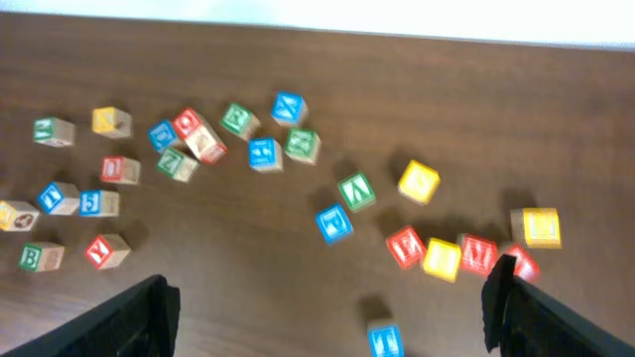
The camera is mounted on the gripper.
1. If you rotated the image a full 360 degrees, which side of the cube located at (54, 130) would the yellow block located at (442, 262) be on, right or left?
Right.
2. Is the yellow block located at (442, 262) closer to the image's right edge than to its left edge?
Yes.
